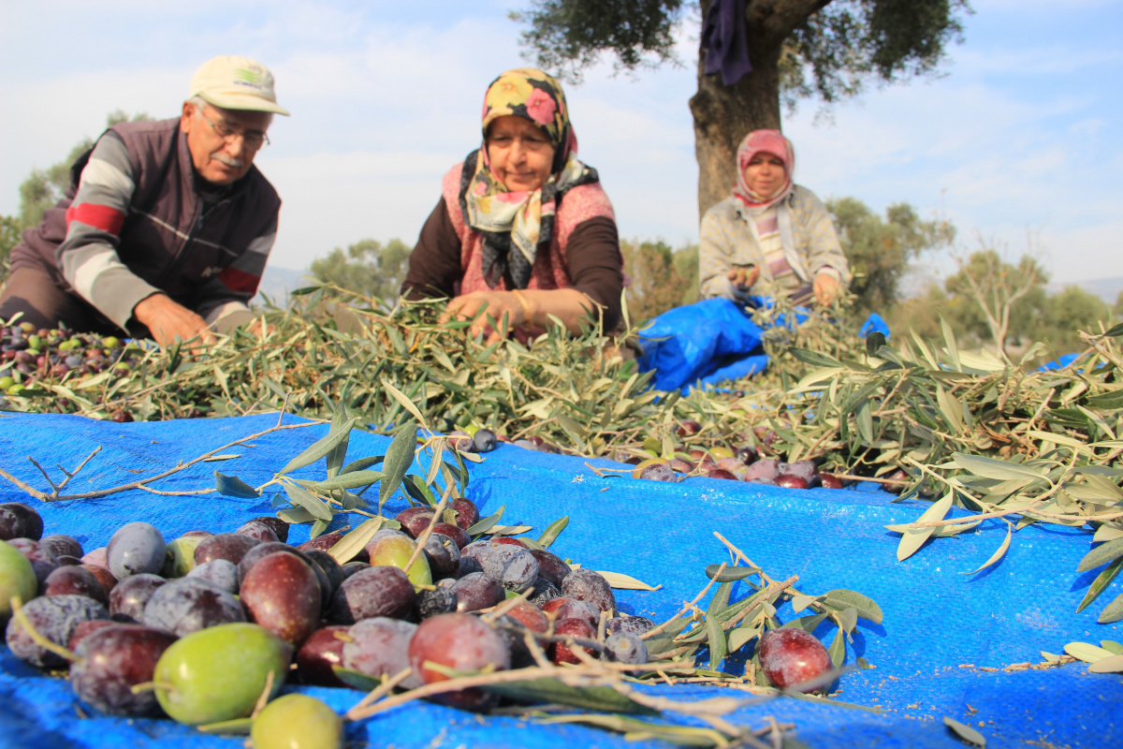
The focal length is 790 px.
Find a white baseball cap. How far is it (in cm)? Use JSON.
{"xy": [236, 84], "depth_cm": 165.4}
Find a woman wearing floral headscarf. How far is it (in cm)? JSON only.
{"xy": [521, 220], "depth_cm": 168.5}
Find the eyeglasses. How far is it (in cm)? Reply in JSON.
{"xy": [235, 134], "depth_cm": 170.3}
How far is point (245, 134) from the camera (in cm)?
172.3
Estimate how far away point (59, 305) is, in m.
1.68
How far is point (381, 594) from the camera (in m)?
0.56
